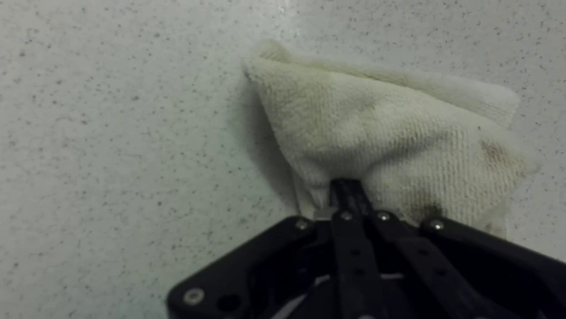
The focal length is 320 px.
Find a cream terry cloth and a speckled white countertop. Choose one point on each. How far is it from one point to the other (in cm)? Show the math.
Cream terry cloth: pixel (384, 111), depth ≈ 14.8 cm
Speckled white countertop: pixel (124, 177), depth ≈ 16.8 cm
Offset across the image ≈ 13.3 cm
Depth offset = 16.8 − 14.8 = 2.0 cm
Straight-line distance = √(offset across the image² + depth offset²) = √(13.3² + 2.0²) = 13.4 cm
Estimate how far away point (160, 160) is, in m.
0.171
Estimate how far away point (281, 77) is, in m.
0.148
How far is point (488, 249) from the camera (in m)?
0.105
